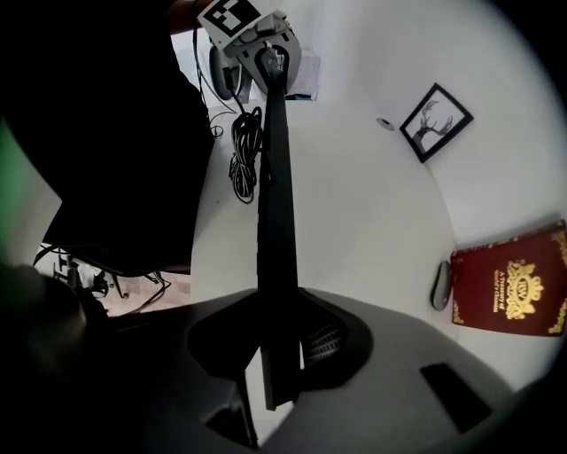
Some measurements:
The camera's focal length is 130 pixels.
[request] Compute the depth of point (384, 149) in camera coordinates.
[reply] 27 centimeters
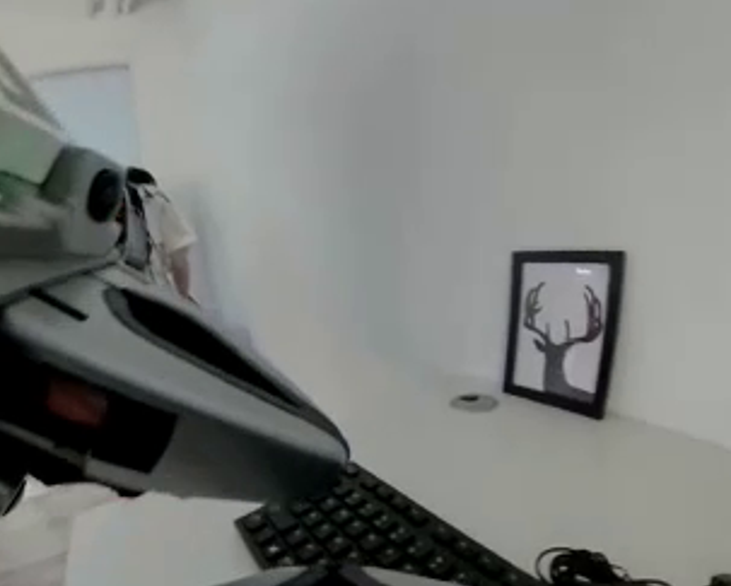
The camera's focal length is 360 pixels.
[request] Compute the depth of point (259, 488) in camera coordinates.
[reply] 7 centimeters
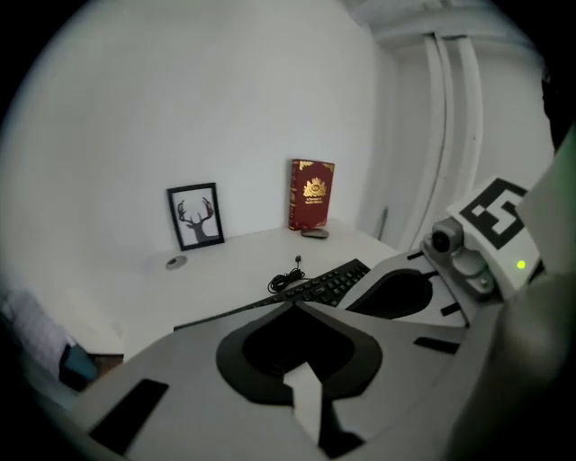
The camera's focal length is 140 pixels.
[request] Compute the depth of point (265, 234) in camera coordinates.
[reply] 50 centimeters
